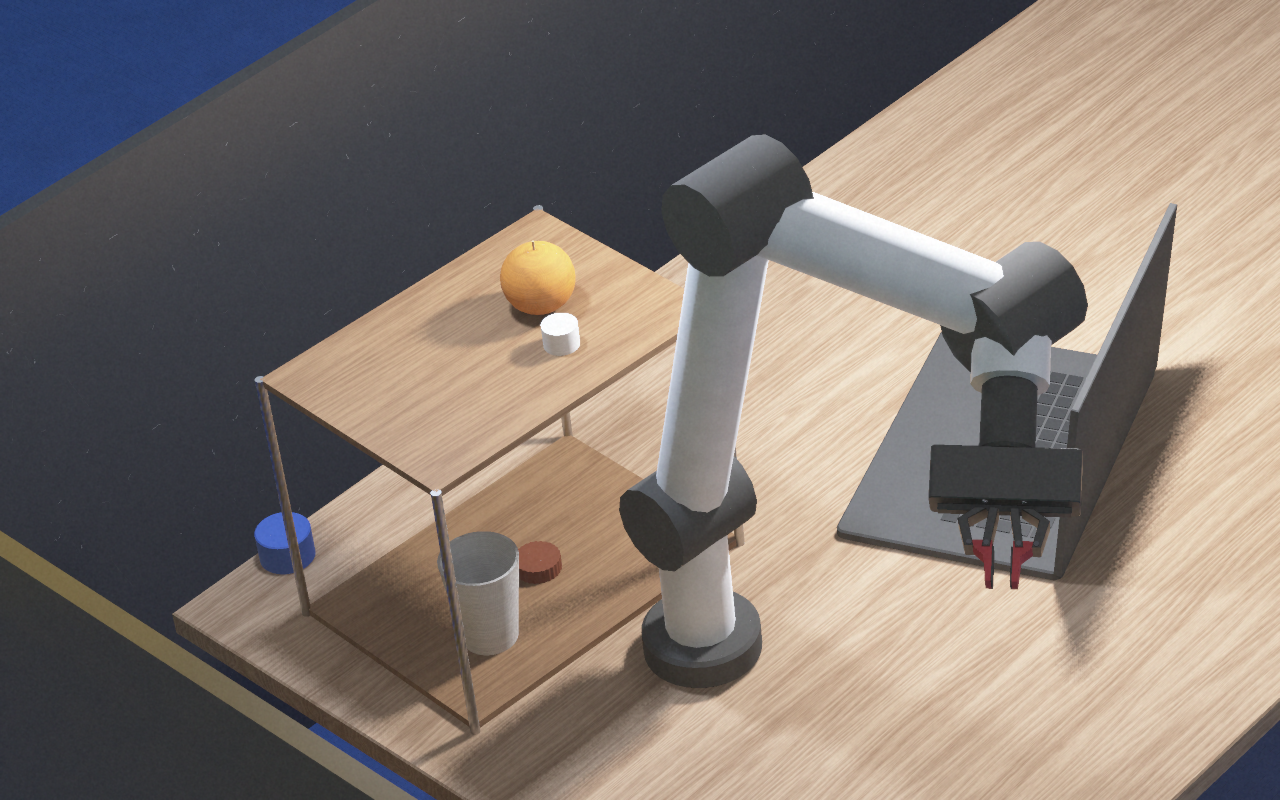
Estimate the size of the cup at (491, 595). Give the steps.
Physical span ≈ 12.1 cm
Edge pixels: (481, 531), (501, 652)
Span in pixels = √((501 − 481)² + (652 − 531)²) = 123 px
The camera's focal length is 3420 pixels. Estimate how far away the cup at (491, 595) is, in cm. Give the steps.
Depth = focal length × physical span / span in pixels = 3420 × 12.1 / 123 = 336.4 cm
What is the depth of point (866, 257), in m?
2.948
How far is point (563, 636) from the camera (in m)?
3.404
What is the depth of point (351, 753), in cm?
419.2
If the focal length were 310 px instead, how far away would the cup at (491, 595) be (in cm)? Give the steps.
Depth = focal length × physical span / span in pixels = 310 × 12.1 / 123 = 30.5 cm
